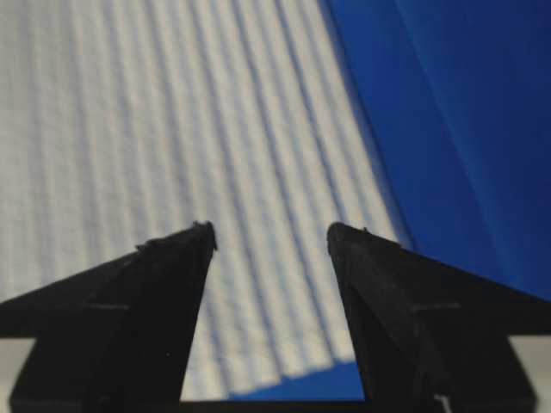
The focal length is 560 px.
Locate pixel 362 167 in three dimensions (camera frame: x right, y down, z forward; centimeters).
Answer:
(5.3, -2.8, 32.5)

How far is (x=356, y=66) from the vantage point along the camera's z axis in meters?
0.350

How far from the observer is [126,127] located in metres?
0.341

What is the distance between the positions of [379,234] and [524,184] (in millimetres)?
89

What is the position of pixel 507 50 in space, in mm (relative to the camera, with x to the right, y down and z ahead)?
(148, -103, 350)

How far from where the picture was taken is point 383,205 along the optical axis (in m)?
0.317

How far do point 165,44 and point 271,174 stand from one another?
11.6cm

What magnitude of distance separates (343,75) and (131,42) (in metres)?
0.139

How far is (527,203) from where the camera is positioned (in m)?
0.314

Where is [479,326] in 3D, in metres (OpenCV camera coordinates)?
(0.031, 0.016, 0.082)

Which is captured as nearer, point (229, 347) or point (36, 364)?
point (36, 364)

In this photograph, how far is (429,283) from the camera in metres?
0.098

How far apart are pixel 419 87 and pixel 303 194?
0.101m

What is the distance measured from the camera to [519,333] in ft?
0.262

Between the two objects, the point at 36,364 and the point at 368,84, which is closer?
the point at 36,364

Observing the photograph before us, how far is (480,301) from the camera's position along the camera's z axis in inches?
3.54

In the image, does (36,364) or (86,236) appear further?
(86,236)

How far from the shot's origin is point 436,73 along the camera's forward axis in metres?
0.346

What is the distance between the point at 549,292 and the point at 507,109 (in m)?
0.112

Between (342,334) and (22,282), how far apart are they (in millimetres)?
177

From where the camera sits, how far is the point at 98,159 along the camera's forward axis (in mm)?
334
